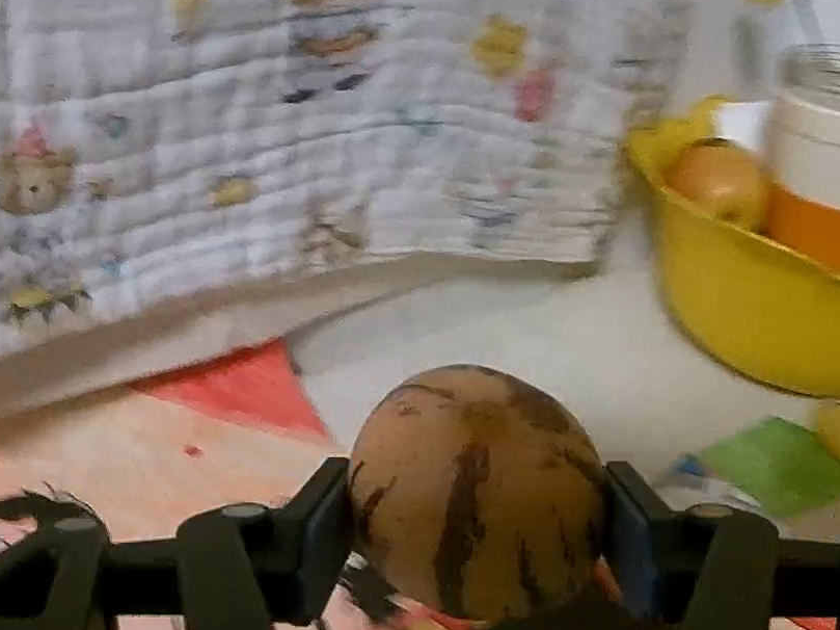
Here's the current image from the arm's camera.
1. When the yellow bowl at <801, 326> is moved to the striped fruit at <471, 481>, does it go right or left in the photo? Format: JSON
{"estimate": "left"}
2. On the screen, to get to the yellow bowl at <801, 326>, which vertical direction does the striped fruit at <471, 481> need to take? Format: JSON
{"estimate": "up"}
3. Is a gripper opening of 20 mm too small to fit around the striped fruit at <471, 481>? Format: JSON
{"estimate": true}
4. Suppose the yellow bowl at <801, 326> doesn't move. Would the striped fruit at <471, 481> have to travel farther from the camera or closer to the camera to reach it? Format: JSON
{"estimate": "farther"}
